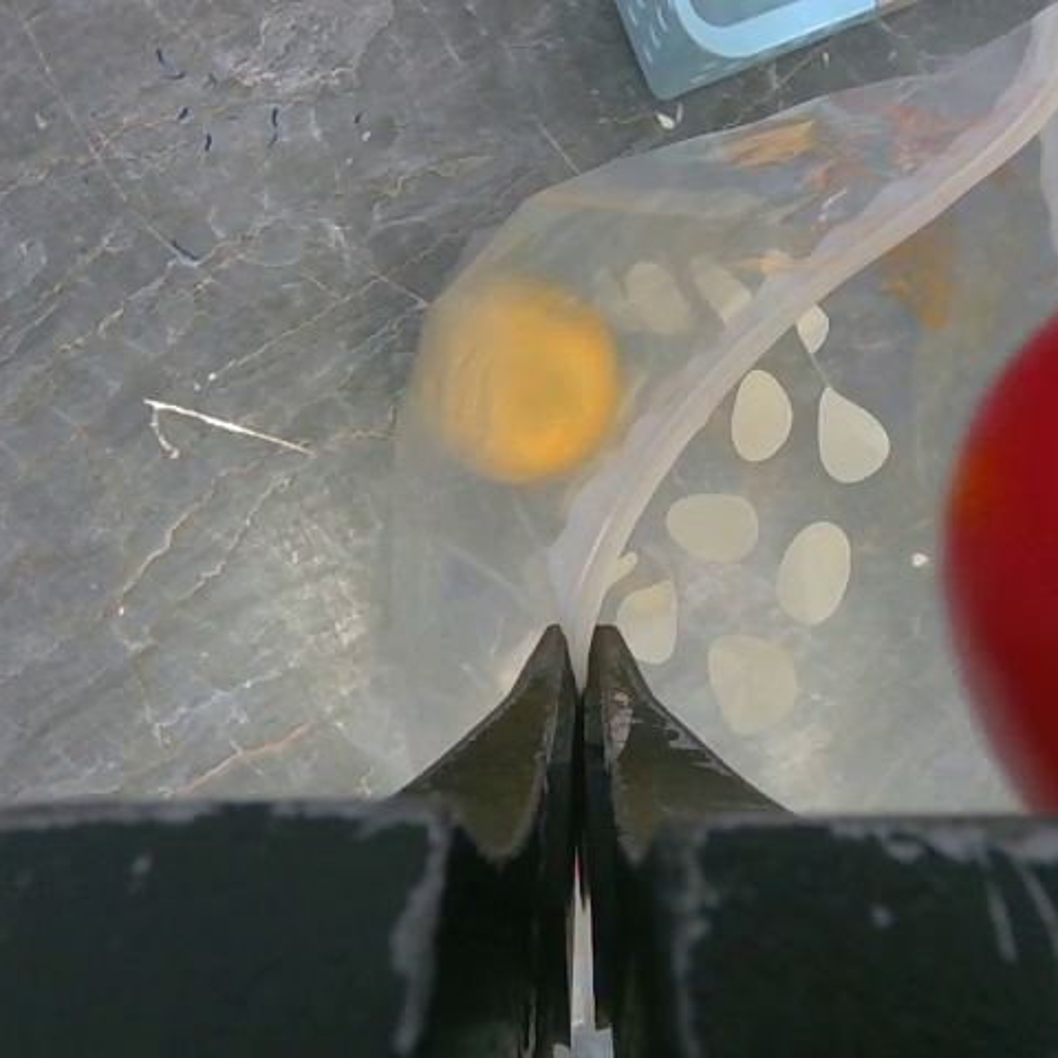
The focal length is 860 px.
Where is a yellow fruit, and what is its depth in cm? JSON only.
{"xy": [516, 351], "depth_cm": 33.6}
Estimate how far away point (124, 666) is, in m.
0.355
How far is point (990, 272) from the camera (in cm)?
37.4
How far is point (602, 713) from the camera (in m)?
0.102
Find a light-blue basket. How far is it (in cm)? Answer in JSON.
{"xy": [686, 42], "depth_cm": 27.7}
